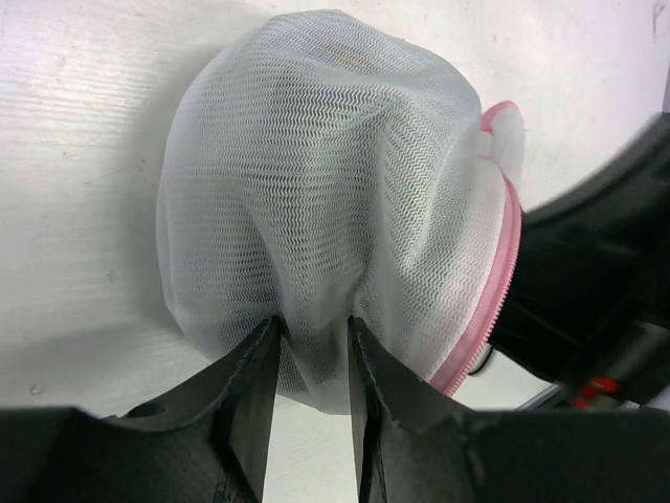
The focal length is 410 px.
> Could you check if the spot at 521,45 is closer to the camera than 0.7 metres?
yes
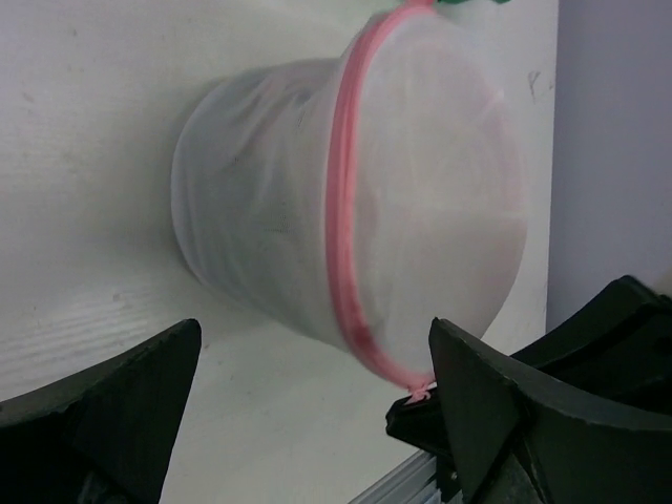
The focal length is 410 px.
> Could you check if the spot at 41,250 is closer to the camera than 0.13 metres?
no
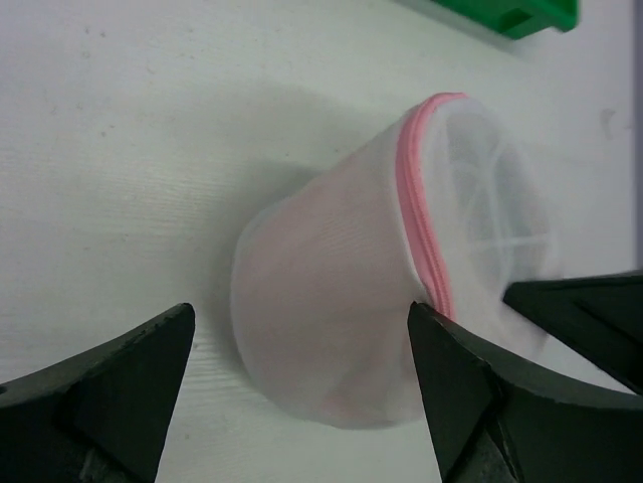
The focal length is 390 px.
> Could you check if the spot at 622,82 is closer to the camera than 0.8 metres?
yes
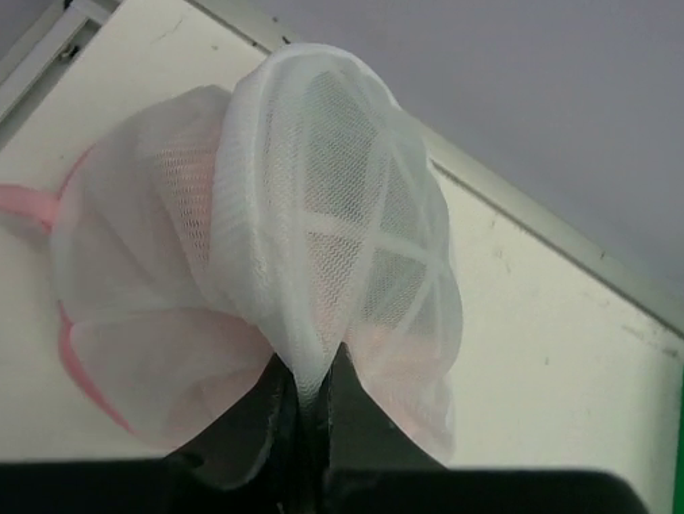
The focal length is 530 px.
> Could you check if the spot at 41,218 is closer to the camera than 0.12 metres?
no
